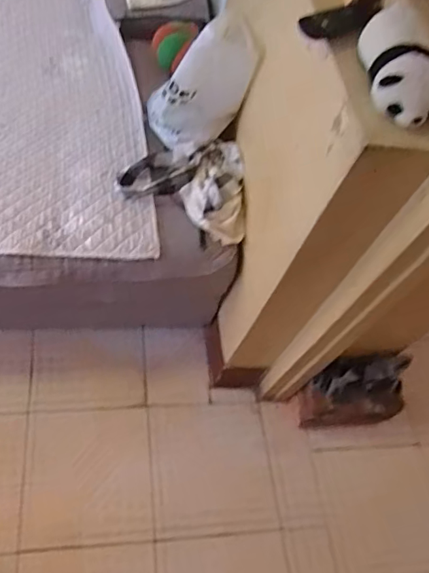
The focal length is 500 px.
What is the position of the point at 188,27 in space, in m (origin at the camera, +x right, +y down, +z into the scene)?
(-0.067, -0.654, 1.210)

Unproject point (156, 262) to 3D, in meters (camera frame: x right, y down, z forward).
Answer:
(-0.121, -0.052, 1.017)

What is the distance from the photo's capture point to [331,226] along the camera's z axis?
2.490 feet

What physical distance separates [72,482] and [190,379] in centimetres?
36.2

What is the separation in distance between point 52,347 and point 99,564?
0.481m

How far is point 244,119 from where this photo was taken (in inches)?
41.59

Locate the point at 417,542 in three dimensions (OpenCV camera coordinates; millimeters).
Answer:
(445, 564, 1211)

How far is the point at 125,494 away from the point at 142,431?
14.0cm

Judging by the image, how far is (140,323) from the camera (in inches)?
50.06

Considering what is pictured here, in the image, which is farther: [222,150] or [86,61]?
[86,61]

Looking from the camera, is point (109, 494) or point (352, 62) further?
point (109, 494)

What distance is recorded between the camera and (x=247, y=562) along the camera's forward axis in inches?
44.04

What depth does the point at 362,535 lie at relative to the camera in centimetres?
119.8

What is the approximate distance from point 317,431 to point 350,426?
8.9 centimetres

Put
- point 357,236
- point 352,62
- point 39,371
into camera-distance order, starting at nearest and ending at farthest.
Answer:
point 352,62
point 357,236
point 39,371

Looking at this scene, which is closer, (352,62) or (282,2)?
(352,62)

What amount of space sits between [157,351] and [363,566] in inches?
25.54

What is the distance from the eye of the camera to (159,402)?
1242mm

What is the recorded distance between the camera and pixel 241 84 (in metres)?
1.003

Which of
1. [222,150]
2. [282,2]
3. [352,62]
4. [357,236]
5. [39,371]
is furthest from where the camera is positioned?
[39,371]

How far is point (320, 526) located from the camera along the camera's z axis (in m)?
1.188

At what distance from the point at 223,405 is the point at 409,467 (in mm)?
461

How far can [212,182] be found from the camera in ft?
3.335
